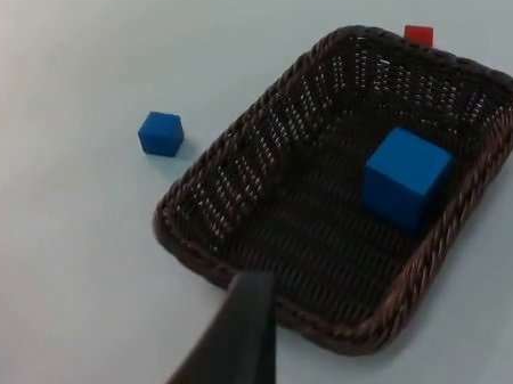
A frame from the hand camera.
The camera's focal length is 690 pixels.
Wider than 70 millimeters? I mean the blue cube. Write 1 for yes and 0 for no. 0
How far does the camera sit from the basket? A rough figure will do. Answer in a sentence. The camera is 553 millimeters from the basket.
At what distance from the camera does the blue cube appear? A rough figure will do. Tell me briefly. Approximately 508 millimeters.
